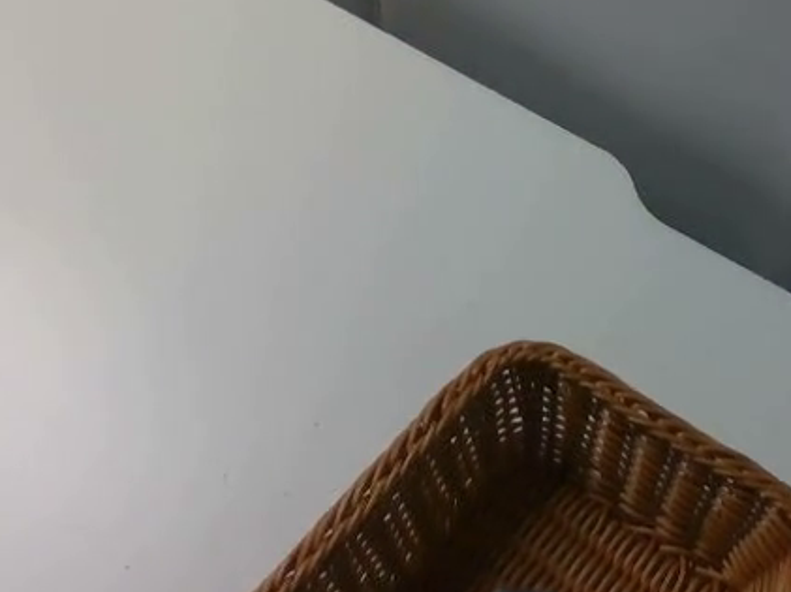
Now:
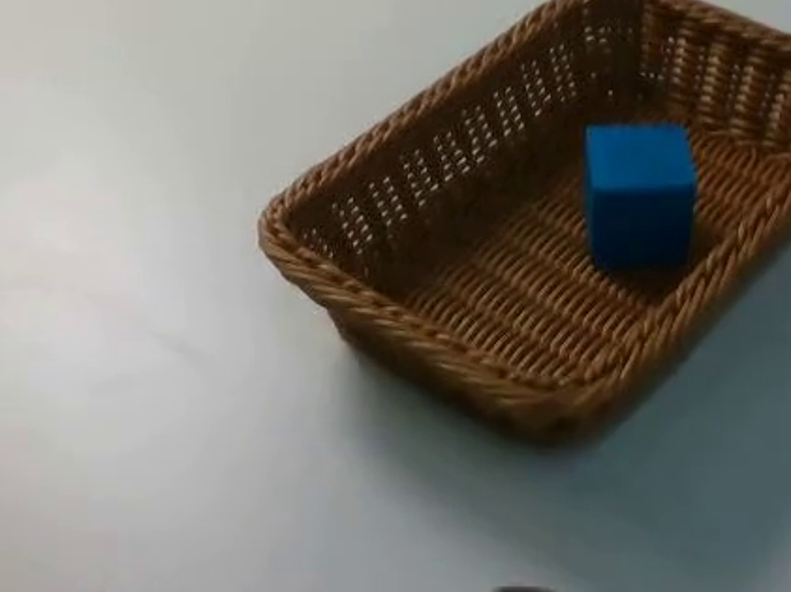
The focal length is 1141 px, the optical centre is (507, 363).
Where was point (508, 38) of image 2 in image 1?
[402, 449]
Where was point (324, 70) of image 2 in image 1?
[192, 407]
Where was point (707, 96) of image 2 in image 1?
[630, 488]
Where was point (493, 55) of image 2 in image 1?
[384, 478]
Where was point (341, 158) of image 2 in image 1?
out of view
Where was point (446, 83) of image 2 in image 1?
[327, 529]
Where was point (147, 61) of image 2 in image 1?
out of view
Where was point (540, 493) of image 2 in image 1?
out of view
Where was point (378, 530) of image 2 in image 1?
out of view
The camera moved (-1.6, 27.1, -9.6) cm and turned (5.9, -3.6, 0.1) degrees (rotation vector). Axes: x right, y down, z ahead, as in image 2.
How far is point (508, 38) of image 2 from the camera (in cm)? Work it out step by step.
Same point in image 1: (402, 449)
Lens distortion: small
Without the rotation = (402, 449) rotated by (-5.9, 3.6, -0.1) degrees = (473, 568)
Parallax in y = 568 - 38 = 530 px
Pixels from centre = 568 - 363 = 205 px
Depth = (focal length * move down - pixels from centre * move ahead) / parallax = (1141 * 27.1 - 205 * (-9.6)) / 530 = (30921.1 - (-1968)) / 530 = 32889.1 / 530 = 62.1 cm
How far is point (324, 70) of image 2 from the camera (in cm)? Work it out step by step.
Same point in image 1: (192, 407)
Lens distortion: small
Without the rotation = (192, 407) rotated by (-5.9, 3.6, -0.1) degrees = (266, 525)
Parallax in y = 525 - 70 = 455 px
Pixels from centre = 525 - 363 = 162 px
Depth = (focal length * move down - pixels from centre * move ahead) / parallax = (1141 * 27.1 - 162 * (-9.6)) / 455 = (30921.1 - (-1555.2)) / 455 = 32476.3 / 455 = 71.4 cm
